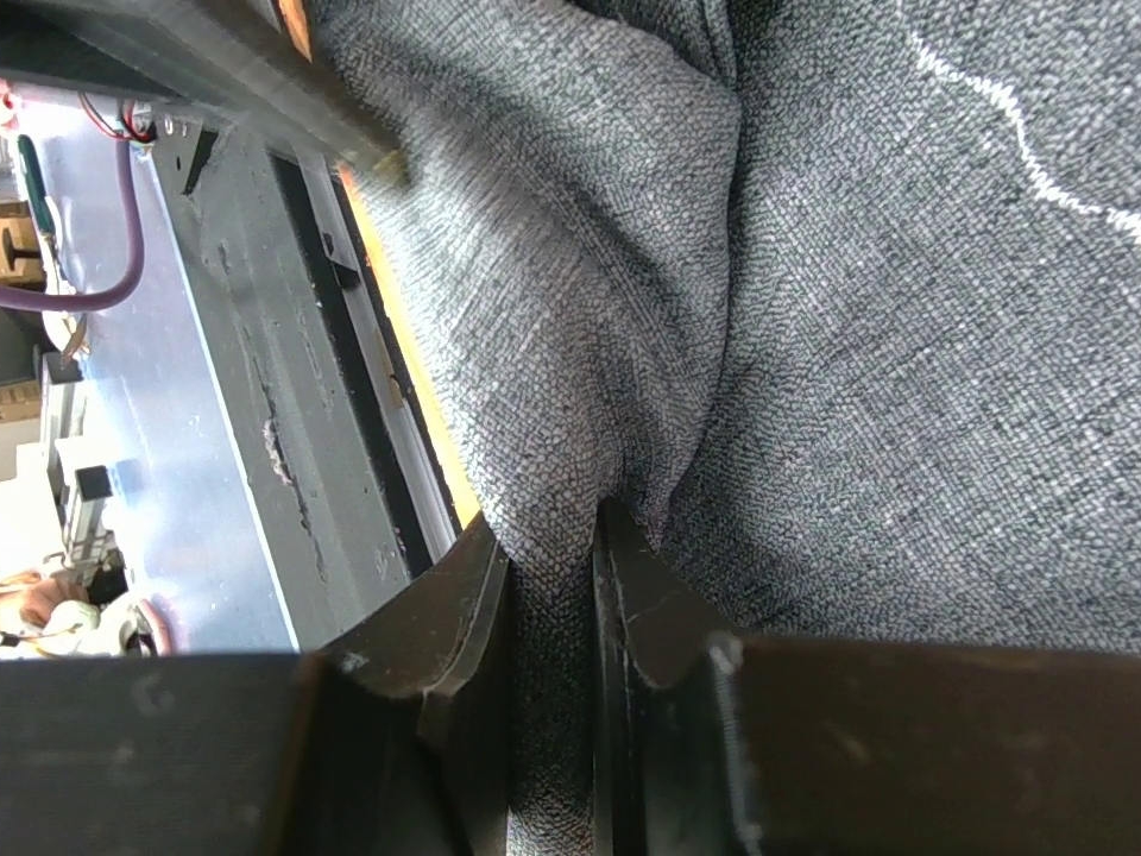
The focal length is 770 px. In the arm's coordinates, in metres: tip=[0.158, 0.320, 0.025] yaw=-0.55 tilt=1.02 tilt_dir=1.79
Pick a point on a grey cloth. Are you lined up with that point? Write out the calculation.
Grey cloth: at (855, 259)
Where the gripper would land if lowered vertically: (608, 496)
Offset right in the picture ~ 0.052 m
Offset up in the picture ~ 0.049 m
Picture right, in the arm's axes = (cos(yaw), sin(yaw)) = (cos(-0.55), sin(-0.55)) = (0.853, -0.523)
Picture up, in the arm's axes = (-sin(yaw), cos(yaw)) = (0.523, 0.853)
Move = offset right * picture right + offset up * picture up = 0.052 * (0.853, -0.523) + 0.049 * (0.523, 0.853) = (0.070, 0.015) m
New position = tip + move = (0.158, 0.320) + (0.070, 0.015) = (0.228, 0.335) m
Distance to move = sqrt(0.070**2 + 0.015**2) = 0.072 m
Lined up (within 0.02 m)? 0.072 >= 0.02, so no
